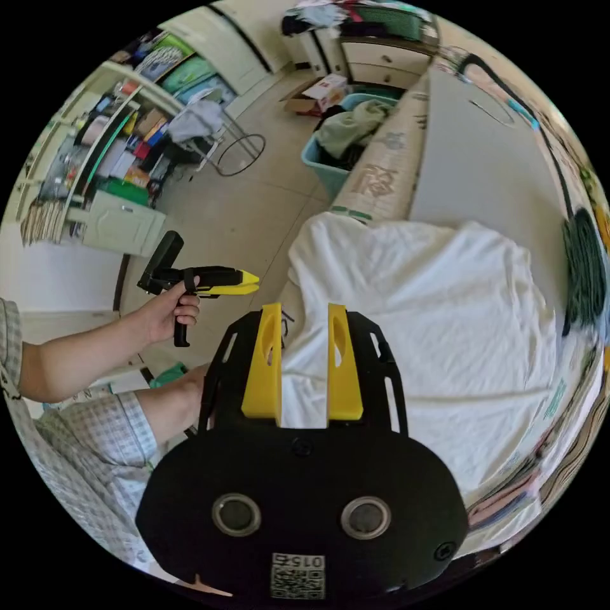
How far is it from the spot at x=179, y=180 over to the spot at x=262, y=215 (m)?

1.131 meters

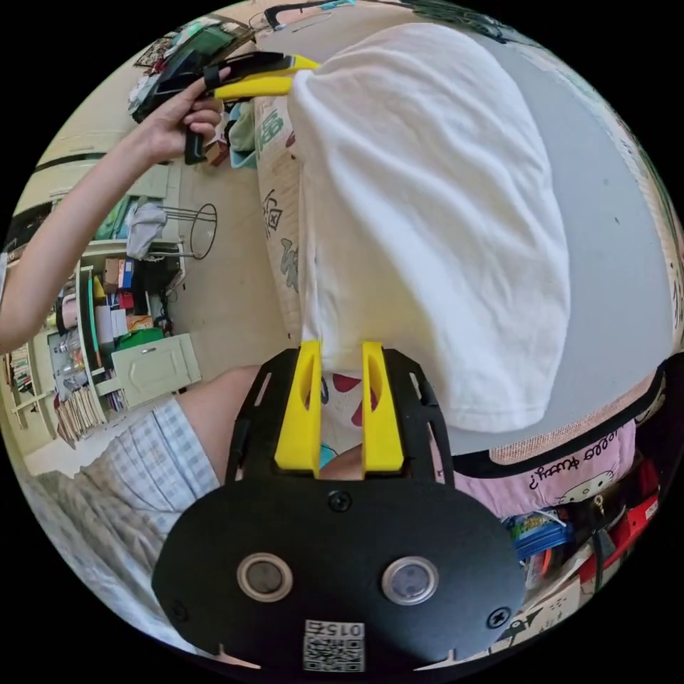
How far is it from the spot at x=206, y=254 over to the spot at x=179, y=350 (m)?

0.768 meters

